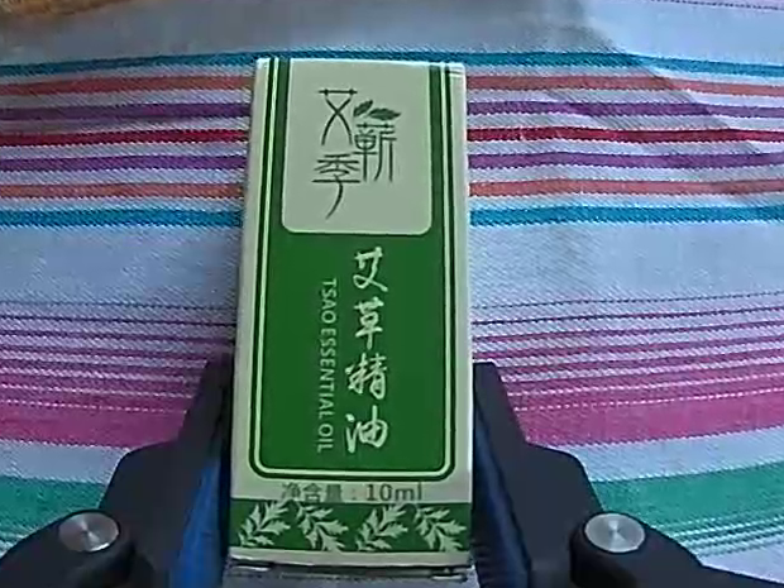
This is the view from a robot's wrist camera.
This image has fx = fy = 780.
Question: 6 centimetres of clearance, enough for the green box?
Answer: yes

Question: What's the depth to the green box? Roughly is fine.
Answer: Around 10 centimetres.

